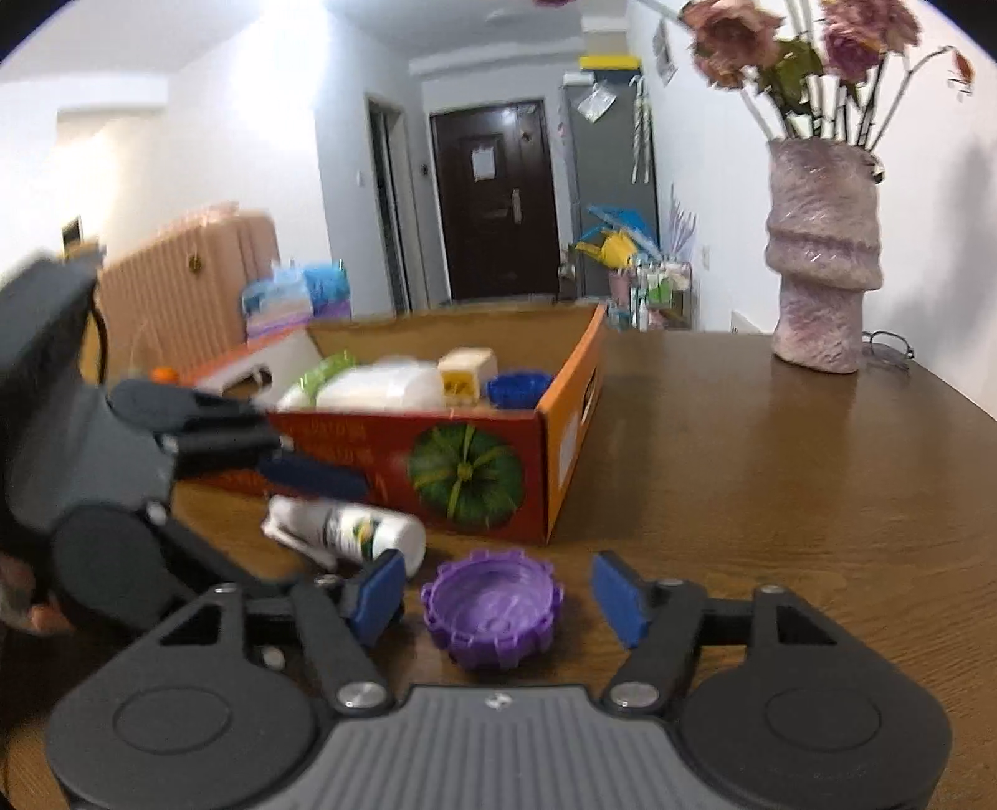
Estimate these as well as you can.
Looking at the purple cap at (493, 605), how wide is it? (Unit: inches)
2.0
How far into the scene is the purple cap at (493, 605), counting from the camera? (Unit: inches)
6.7
